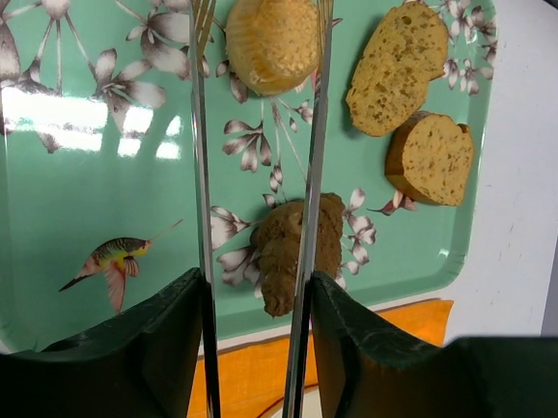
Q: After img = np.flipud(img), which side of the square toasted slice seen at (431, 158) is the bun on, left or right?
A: left
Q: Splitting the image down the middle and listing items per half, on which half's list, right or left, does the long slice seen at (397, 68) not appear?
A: left
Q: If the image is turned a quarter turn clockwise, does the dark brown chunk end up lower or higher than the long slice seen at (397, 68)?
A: higher
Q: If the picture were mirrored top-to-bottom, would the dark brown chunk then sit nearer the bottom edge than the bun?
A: no
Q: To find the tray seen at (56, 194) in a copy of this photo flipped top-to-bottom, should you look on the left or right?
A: left
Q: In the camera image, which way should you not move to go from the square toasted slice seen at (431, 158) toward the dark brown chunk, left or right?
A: right
